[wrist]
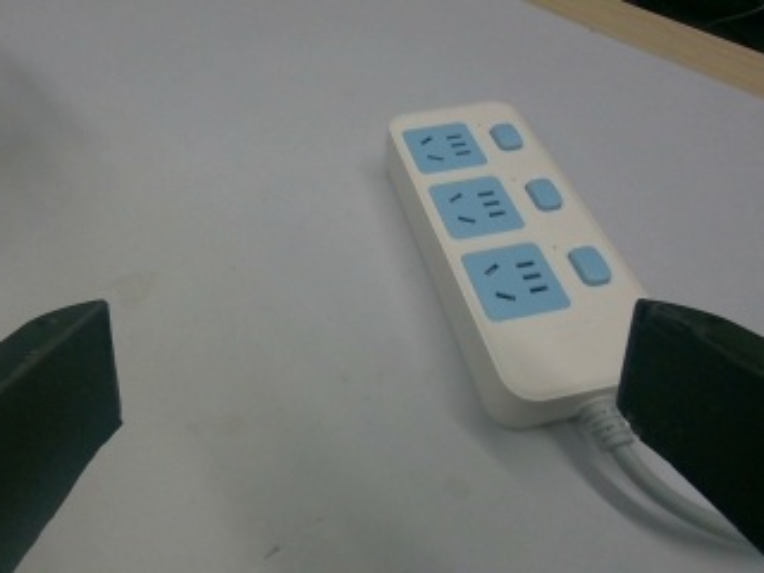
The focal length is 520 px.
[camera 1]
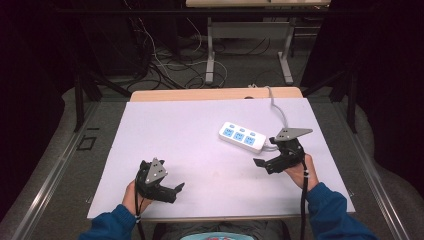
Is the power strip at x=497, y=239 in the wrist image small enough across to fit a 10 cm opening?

yes

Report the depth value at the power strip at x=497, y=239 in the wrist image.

about 21.9 cm

